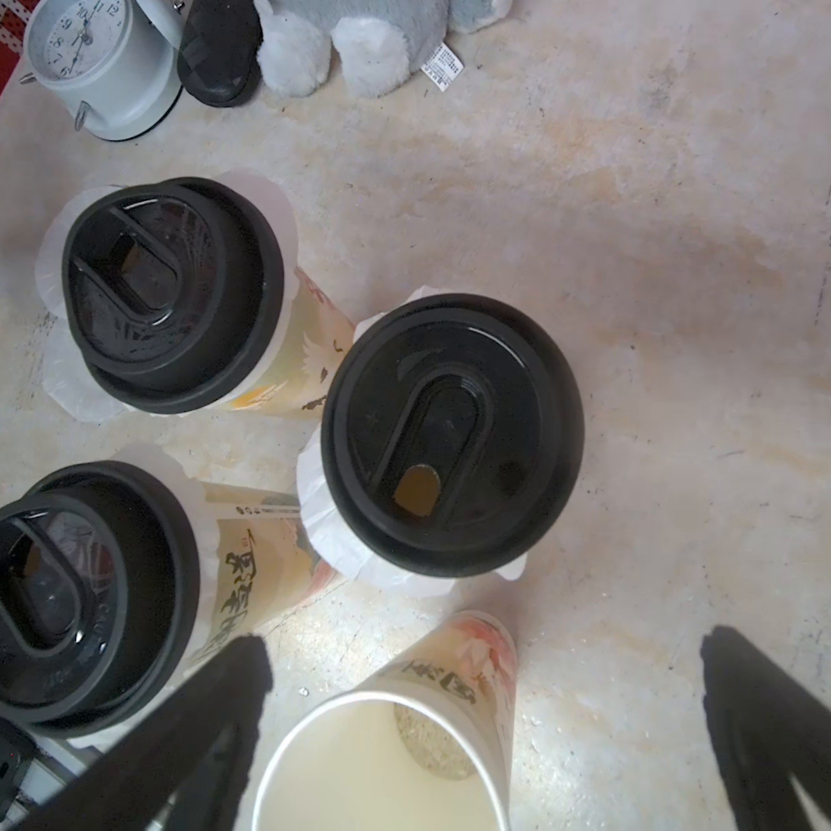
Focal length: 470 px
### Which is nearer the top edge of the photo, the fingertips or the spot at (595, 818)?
the fingertips

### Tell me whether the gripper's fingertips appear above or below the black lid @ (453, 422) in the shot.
below

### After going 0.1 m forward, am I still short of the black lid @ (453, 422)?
no

